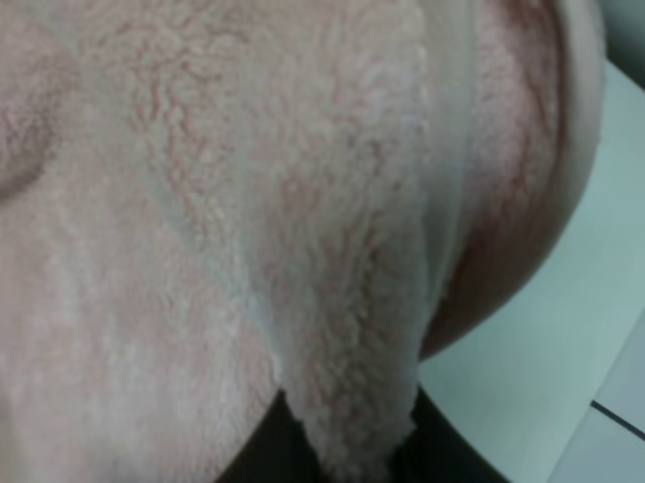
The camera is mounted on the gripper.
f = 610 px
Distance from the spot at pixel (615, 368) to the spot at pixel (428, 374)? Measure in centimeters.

13.7

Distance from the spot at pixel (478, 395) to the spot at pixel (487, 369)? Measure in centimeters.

1.7

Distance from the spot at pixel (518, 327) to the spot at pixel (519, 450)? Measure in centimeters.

8.8

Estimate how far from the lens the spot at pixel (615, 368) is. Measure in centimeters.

40.3

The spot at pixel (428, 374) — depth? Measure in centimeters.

35.6

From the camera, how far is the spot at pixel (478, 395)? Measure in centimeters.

37.5

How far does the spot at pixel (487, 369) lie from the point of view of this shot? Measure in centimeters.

37.3

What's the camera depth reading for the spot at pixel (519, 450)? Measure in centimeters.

40.1

